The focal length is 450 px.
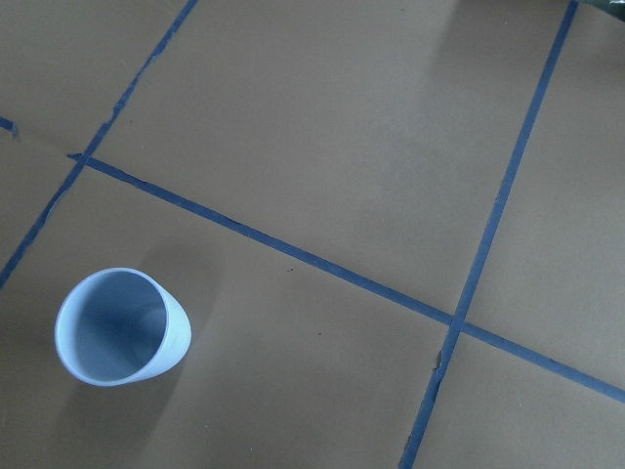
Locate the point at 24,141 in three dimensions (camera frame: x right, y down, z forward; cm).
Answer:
(-29.8, -9.5, 46.5)

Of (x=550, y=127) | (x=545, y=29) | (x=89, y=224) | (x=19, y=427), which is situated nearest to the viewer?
(x=19, y=427)

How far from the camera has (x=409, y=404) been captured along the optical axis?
15.20 inches

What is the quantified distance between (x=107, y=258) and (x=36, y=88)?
0.216m

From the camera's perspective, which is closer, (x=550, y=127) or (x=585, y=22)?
(x=550, y=127)

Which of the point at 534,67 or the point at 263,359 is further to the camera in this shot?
the point at 534,67

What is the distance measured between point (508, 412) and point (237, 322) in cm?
24.6

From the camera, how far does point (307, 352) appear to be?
0.399 metres

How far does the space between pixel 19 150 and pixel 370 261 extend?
374mm

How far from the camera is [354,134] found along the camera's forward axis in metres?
0.466

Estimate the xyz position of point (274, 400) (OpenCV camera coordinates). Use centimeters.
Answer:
(-3.3, 14.3, 38.7)

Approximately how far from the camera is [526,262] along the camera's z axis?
424 millimetres

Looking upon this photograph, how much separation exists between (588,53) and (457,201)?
238 mm

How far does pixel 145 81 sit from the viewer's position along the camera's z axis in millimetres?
486

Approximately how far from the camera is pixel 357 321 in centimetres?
40.7

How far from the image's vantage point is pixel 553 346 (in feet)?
1.313

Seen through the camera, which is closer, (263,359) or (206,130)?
(263,359)

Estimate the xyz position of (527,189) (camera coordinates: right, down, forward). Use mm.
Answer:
(212, -44, 447)

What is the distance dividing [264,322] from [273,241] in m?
0.076

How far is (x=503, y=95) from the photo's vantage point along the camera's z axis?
18.87 inches

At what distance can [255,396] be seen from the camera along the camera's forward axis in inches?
15.29

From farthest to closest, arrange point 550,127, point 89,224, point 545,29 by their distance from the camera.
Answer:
1. point 545,29
2. point 550,127
3. point 89,224

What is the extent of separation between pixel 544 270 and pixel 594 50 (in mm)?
265
